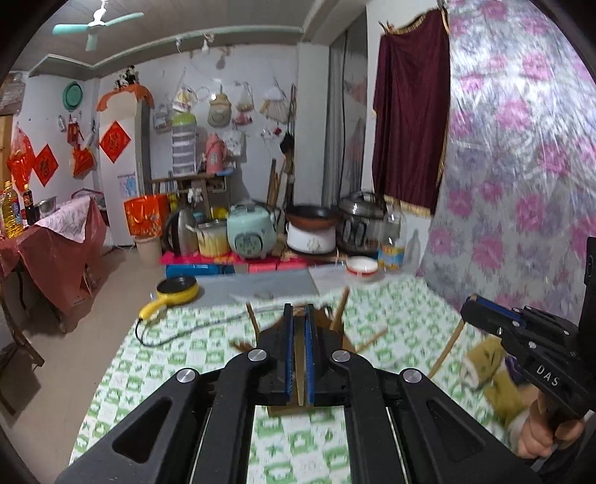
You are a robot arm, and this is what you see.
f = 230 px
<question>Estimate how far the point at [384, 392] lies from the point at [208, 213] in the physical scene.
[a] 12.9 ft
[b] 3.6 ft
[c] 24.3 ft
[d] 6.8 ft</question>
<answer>d</answer>
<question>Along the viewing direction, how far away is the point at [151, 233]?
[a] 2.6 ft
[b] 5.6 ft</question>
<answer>b</answer>
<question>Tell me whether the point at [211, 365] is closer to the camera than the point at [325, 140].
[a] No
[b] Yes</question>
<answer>b</answer>
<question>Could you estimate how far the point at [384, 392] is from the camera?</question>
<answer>0.2 ft</answer>
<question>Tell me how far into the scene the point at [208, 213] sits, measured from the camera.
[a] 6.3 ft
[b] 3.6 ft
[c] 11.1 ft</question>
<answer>a</answer>
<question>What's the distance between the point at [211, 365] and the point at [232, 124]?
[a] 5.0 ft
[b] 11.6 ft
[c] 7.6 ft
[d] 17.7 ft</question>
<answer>c</answer>
